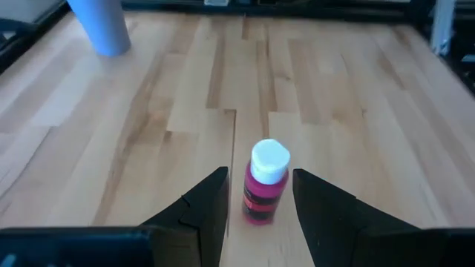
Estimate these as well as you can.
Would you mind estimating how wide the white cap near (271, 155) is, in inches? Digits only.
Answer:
1.0
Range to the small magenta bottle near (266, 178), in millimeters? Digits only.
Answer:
171
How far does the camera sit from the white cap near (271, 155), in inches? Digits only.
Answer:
6.6
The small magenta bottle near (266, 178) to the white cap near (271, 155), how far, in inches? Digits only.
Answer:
0.7
